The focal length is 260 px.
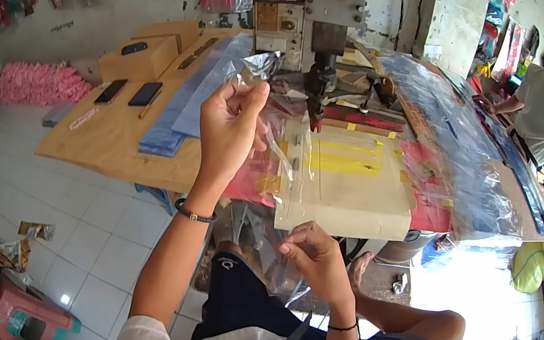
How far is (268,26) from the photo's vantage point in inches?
27.40

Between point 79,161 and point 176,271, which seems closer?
point 176,271

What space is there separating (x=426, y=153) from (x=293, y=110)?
562 millimetres

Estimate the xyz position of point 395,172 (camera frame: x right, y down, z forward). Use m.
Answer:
(0.319, 0.004, 0.616)

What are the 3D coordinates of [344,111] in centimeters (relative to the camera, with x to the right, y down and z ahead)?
(18.8, -14.6, 63.7)

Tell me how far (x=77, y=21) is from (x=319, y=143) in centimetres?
258.4

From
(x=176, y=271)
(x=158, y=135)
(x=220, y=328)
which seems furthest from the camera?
(x=158, y=135)

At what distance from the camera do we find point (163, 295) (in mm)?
299

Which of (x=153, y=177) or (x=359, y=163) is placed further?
(x=359, y=163)

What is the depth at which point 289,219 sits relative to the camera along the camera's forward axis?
1.701 feet

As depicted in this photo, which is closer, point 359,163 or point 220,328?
point 220,328

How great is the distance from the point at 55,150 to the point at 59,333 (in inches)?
35.81

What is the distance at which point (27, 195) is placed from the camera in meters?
1.274

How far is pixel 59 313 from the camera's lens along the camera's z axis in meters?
0.763

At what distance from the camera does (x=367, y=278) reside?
1271mm

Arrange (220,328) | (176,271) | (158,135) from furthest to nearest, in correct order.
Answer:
(158,135)
(220,328)
(176,271)

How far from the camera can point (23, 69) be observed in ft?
6.336

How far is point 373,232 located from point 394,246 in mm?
711

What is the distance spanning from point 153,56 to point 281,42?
46.1 centimetres

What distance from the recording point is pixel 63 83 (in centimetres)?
205.5

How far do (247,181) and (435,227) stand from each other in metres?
0.453

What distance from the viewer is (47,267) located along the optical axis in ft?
3.400

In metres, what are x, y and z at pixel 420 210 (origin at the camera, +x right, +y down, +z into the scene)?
(0.354, 0.091, 0.538)
